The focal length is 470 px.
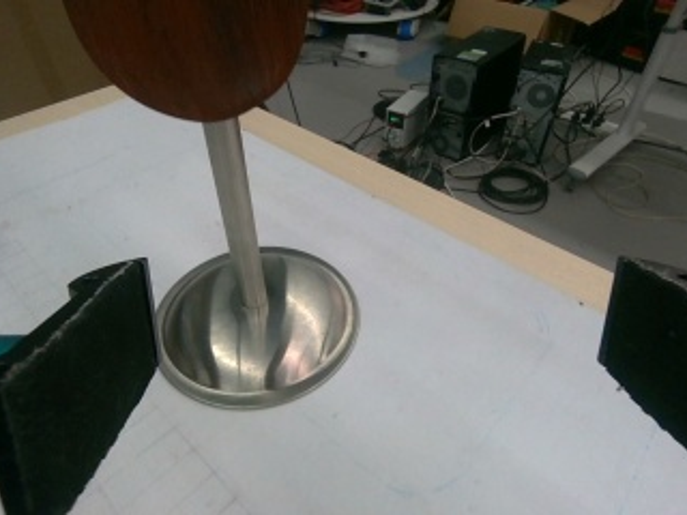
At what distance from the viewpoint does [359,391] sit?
29.3 cm

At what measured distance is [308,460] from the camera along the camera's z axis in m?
0.261

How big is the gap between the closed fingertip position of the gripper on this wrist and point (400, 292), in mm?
246

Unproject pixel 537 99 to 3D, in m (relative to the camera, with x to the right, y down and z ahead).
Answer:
(0.646, -0.526, 1.570)

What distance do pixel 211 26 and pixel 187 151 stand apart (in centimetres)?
37.3

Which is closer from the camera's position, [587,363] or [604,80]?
[587,363]

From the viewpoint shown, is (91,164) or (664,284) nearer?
(664,284)

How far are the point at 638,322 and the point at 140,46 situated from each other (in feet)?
0.560

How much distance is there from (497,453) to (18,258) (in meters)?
0.393

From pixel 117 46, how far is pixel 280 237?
0.250 m

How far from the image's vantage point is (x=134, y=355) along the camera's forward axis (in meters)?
0.082

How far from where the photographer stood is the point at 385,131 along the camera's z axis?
6.353 ft

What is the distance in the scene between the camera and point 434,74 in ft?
5.307

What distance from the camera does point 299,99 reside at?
2.188 m

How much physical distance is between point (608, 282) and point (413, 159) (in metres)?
1.365

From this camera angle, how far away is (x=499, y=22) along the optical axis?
2351 mm

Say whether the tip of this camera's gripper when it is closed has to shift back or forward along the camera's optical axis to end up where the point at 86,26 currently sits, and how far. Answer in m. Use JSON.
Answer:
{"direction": "forward", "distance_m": 0.046}

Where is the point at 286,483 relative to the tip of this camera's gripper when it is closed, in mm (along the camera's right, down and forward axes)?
(-36, 116, 138)

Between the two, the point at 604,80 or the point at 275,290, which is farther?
the point at 604,80

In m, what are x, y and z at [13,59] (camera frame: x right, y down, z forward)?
(-1.122, -0.676, 1.538)

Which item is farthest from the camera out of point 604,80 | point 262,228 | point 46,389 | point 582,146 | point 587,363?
point 604,80

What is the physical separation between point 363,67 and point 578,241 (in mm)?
1562

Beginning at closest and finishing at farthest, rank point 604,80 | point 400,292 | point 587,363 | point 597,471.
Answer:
point 597,471, point 587,363, point 400,292, point 604,80

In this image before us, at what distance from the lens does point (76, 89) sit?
1714 millimetres

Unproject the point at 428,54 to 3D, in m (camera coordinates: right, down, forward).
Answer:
(0.475, -1.142, 2.636)

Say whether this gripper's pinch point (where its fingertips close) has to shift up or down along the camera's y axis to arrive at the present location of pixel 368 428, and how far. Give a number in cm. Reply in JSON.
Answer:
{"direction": "down", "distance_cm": 9.4}

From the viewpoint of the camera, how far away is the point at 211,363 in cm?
30.1
